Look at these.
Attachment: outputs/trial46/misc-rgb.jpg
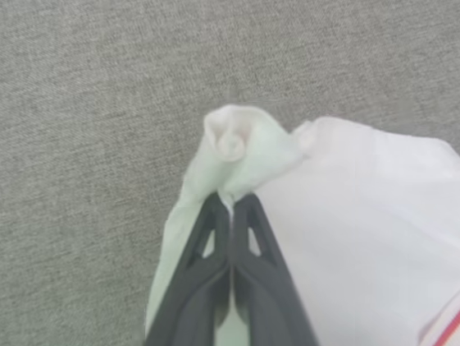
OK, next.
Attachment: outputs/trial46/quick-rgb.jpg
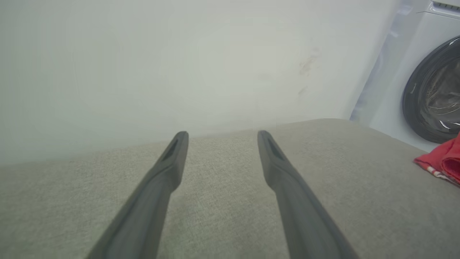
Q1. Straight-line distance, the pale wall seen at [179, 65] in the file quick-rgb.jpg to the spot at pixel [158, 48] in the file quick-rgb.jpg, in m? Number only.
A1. 0.054

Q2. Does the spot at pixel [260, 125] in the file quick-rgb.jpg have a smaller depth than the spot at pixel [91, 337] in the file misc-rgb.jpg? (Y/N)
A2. N

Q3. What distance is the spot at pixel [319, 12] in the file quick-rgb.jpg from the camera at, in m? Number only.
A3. 0.501

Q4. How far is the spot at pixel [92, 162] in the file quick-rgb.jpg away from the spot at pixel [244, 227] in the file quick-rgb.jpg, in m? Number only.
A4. 0.186

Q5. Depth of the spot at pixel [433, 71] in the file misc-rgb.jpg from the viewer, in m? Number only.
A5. 0.172

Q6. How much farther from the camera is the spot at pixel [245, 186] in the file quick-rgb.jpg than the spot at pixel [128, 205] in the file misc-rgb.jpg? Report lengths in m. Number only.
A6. 0.034

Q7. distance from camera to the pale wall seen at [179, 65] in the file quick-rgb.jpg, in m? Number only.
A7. 0.398

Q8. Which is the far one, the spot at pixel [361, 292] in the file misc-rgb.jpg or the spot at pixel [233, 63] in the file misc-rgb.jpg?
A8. spot at pixel [233, 63] in the file misc-rgb.jpg

